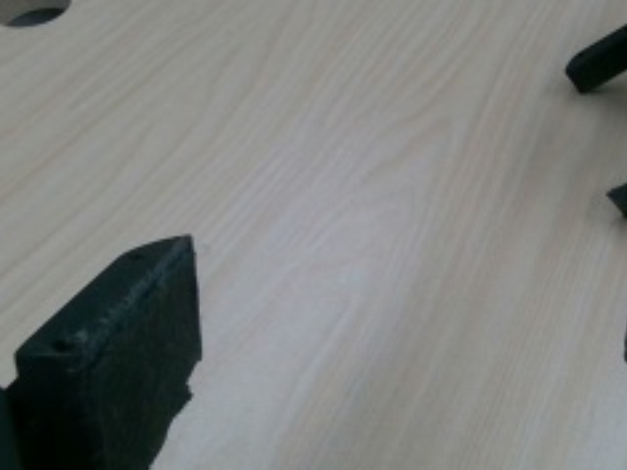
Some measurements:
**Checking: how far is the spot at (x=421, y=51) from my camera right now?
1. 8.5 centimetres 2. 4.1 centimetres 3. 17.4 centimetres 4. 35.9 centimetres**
4. 35.9 centimetres

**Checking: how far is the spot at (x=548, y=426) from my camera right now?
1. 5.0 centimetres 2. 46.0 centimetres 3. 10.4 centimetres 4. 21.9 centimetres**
4. 21.9 centimetres

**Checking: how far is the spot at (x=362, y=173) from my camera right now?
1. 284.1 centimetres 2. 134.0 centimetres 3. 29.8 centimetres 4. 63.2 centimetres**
3. 29.8 centimetres

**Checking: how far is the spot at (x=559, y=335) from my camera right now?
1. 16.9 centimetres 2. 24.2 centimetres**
2. 24.2 centimetres

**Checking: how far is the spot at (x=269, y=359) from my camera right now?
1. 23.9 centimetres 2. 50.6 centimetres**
1. 23.9 centimetres

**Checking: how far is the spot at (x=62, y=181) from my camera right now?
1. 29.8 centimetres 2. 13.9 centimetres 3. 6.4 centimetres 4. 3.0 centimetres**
1. 29.8 centimetres

